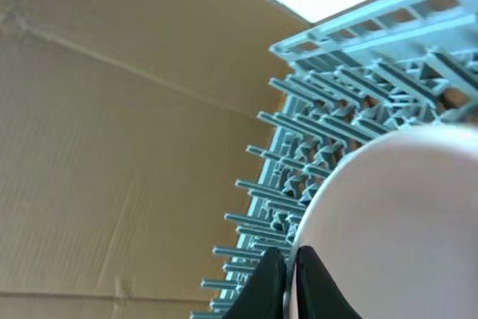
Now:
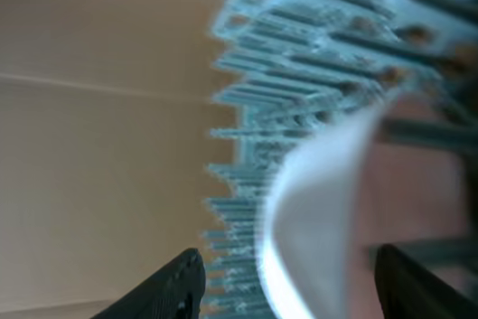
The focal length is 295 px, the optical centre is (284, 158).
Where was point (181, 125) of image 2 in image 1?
[208, 128]
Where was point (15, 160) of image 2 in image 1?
[28, 125]
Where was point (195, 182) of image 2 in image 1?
[207, 190]
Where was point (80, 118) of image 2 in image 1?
[109, 98]
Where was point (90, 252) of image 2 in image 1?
[80, 240]
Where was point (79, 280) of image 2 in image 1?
[60, 268]
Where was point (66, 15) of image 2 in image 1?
out of view
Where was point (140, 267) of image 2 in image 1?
[128, 265]
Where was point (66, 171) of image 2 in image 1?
[79, 149]
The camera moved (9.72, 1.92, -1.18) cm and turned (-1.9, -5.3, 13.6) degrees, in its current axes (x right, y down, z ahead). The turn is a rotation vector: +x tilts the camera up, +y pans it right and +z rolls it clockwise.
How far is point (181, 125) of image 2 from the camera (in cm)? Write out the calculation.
Same point in image 1: (208, 128)
Lens distortion: small
With the camera's turn undone = (208, 128) rotated by (1.9, 5.3, -13.6) degrees = (230, 134)
Parallax in x = 230 - 181 = 49 px
Pixels from centre = 230 - 284 = -54 px
Depth = (focal length × move right - pixels from centre × move ahead) / parallax = (295 × 9.72 - (-54) × (-1.18)) / 49 = (2867.4 - 63.72) / 49 = 2803.68 / 49 = 57.2 cm
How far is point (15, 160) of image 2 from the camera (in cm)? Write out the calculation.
Same point in image 1: (28, 125)
Lens distortion: small
With the camera's turn undone = (28, 125) rotated by (1.9, 5.3, -13.6) degrees = (70, 172)
Parallax in x = 70 - 15 = 55 px
Pixels from centre = 70 - 284 = -214 px
Depth = (focal length × move right - pixels from centre × move ahead) / parallax = (295 × 9.72 - (-214) × (-1.18)) / 55 = (2867.4 - 252.52) / 55 = 2614.88 / 55 = 47.5 cm
